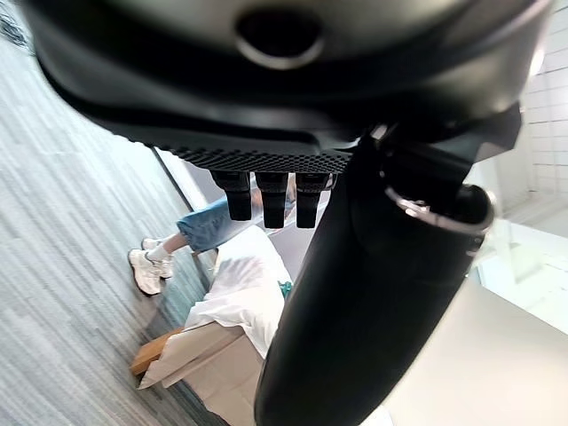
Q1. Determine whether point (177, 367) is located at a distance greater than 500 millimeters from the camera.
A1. Yes.

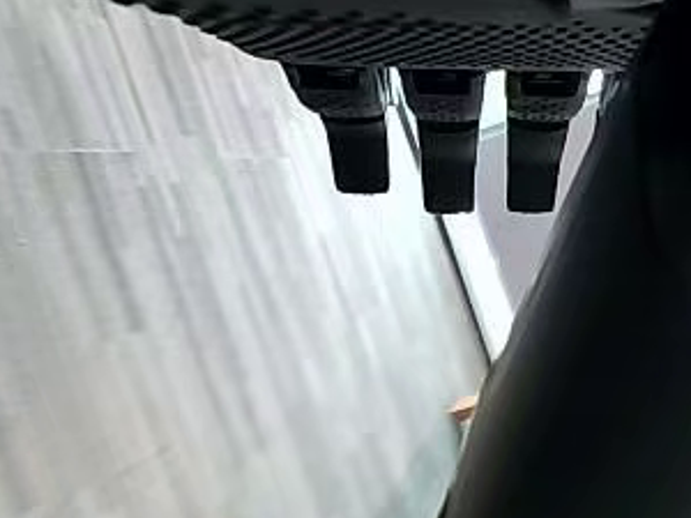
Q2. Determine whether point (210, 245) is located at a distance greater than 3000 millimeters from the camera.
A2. No.

